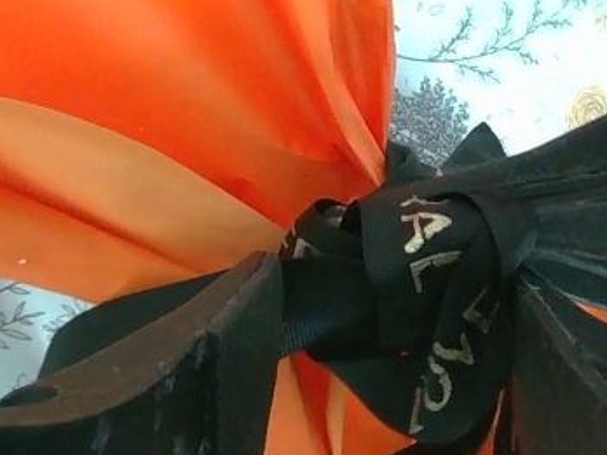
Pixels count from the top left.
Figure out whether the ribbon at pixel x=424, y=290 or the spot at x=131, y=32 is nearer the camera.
The ribbon at pixel x=424, y=290

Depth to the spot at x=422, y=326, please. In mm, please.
~131 millimetres

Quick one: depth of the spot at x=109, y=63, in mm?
~206 millimetres

